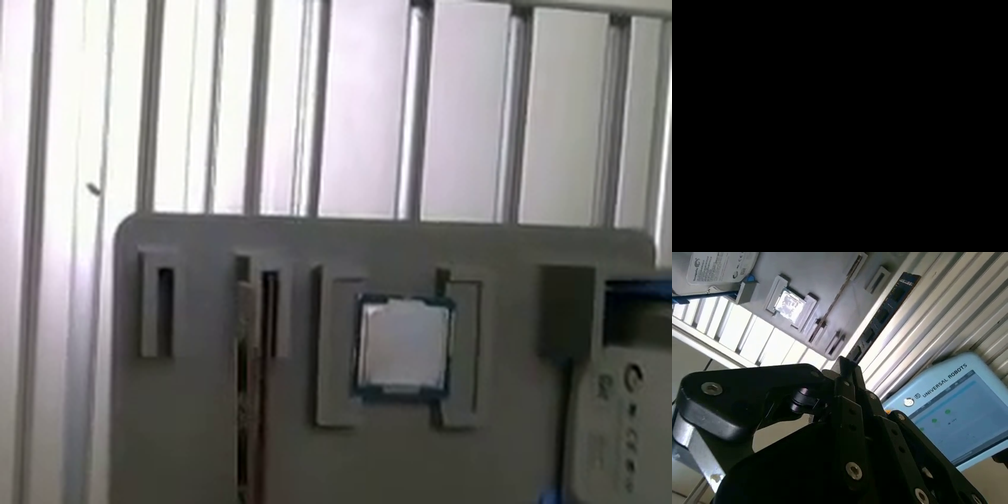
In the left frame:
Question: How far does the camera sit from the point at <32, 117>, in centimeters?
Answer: 32.8

